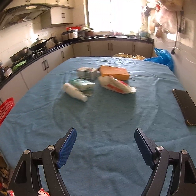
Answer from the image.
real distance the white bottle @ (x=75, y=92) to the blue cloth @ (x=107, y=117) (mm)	119
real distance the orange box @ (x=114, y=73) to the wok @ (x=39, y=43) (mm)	1398
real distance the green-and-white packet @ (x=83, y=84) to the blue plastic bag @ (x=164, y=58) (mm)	771
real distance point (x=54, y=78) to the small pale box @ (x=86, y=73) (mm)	181
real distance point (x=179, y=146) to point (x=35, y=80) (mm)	1313
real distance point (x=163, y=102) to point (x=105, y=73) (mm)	205
